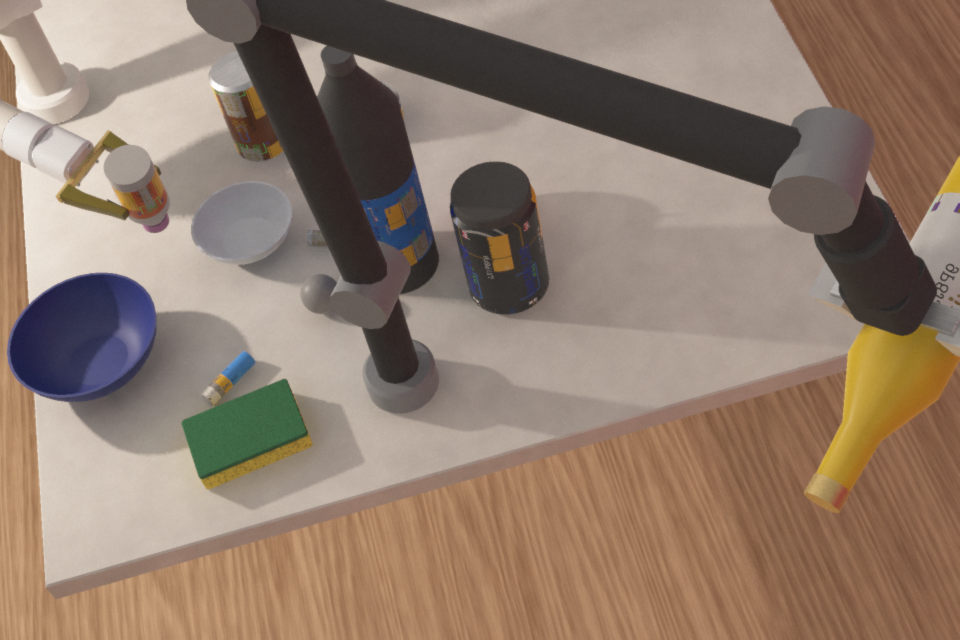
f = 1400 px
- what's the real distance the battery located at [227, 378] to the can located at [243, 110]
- approx. 32 cm
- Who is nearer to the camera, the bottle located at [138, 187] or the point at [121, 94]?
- the bottle located at [138, 187]
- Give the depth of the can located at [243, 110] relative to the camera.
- approx. 159 cm
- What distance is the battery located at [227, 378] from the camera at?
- approx. 146 cm
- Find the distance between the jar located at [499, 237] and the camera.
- approx. 137 cm
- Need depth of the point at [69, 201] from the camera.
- approx. 150 cm
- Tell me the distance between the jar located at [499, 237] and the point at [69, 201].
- approx. 48 cm
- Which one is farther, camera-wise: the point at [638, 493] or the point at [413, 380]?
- the point at [638, 493]
